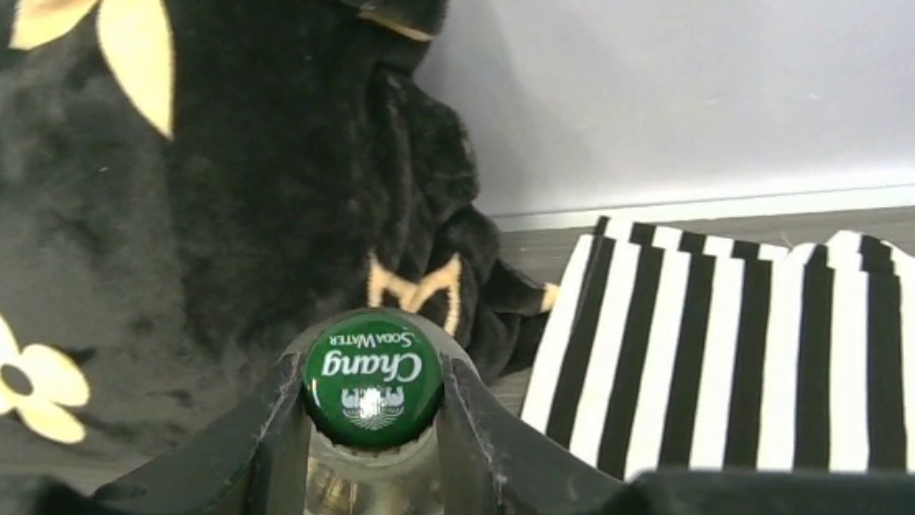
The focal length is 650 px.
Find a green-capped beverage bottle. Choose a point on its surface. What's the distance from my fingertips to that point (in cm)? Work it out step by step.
Where the fingertips would meet: at (373, 371), depth ≈ 14.9 cm
Green-capped beverage bottle: at (371, 364), depth ≈ 12.4 cm
Forward = object depth - fingertip depth = 12.4 - 14.9 = -2.5 cm
Right of the fingertips ≈ 0.0 cm
Down from the fingertips ≈ -0.4 cm
Distance = sqrt(forward^2 + right^2 + down^2) = sqrt((-2.5)^2 + 0.0^2 + (-0.4)^2) = 2.5 cm
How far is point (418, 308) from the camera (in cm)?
43.5
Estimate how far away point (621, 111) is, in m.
0.475
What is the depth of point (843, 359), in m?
0.417
